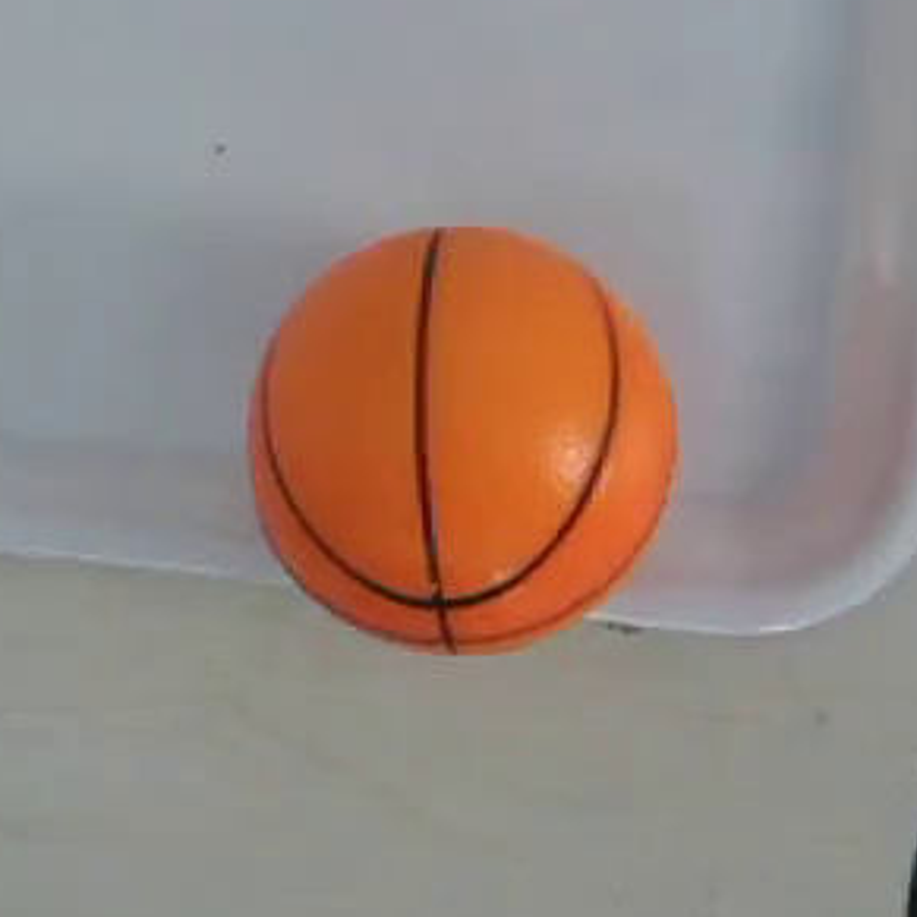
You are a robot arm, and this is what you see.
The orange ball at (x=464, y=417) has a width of 5.6 centimetres.
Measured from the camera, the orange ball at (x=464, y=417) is 19.3 centimetres away.
